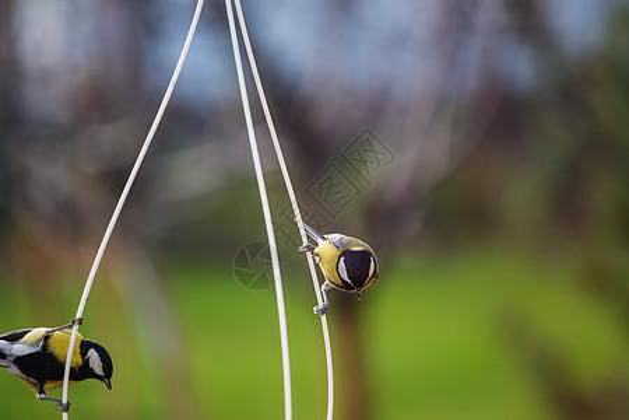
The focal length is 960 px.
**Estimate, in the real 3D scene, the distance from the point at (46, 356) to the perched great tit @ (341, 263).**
approx. 18.5cm

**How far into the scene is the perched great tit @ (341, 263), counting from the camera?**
approx. 57.9cm

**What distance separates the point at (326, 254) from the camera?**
approx. 59.5cm

